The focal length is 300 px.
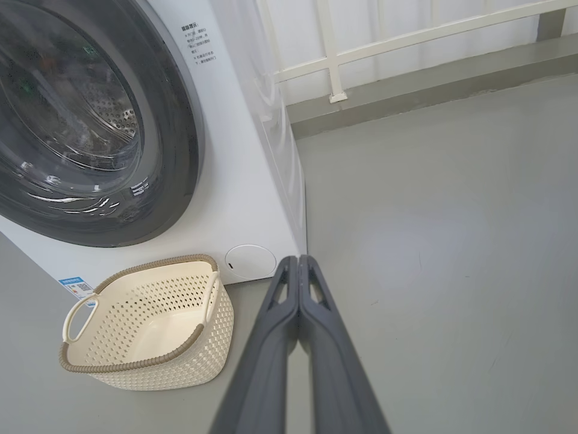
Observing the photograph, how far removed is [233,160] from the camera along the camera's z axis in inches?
18.18

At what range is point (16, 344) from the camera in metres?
0.723

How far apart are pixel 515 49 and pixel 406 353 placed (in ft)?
4.514

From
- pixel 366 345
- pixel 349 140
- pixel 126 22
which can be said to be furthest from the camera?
pixel 349 140

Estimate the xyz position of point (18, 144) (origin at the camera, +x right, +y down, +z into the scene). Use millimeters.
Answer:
(-462, -123, 486)

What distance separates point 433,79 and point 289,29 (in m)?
0.593

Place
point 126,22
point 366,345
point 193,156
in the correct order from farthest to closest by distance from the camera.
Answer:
point 366,345 > point 193,156 > point 126,22

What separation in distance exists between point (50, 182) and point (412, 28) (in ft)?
4.066

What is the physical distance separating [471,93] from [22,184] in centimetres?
138.2

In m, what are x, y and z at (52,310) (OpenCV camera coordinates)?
(-0.649, 0.256, 0.790)

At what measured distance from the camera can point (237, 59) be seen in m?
0.399

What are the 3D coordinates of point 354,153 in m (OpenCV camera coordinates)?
(0.228, -0.219, 1.019)

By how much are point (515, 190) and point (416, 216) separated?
9.07 inches

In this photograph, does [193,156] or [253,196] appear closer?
[193,156]

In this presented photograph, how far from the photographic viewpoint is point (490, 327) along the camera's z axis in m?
0.452

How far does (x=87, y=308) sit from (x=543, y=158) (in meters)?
1.237

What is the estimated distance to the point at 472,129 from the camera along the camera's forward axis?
36.55 inches

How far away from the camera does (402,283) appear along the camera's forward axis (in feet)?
1.837

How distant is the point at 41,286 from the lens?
90.0cm

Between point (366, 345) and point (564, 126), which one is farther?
point (564, 126)

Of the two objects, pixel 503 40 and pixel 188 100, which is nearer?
pixel 188 100

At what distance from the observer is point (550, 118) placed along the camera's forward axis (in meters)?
0.852

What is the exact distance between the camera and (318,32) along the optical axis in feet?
3.546
